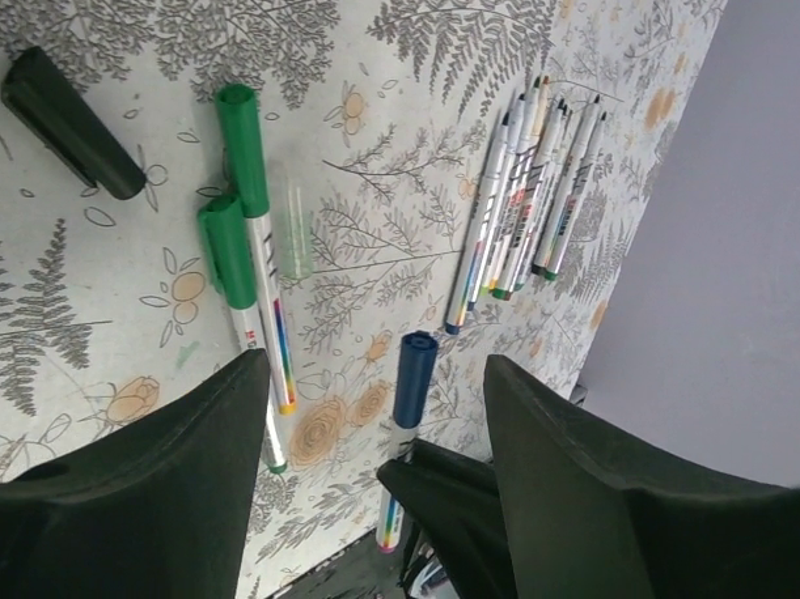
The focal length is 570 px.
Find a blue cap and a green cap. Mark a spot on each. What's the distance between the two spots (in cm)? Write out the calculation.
Blue cap: pixel (418, 344), depth ~ 18.1 cm
Green cap: pixel (236, 98), depth ~ 17.0 cm
Difference across the image ~ 9.4 cm
Depth difference = 18.1 - 17.0 = 1.1 cm
Distance = sqrt(difference across the image**2 + depth difference**2) = sqrt(9.4**2 + 1.1**2) = 9.5 cm
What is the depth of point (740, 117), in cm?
61.8
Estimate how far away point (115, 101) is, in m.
0.151
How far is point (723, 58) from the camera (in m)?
0.622
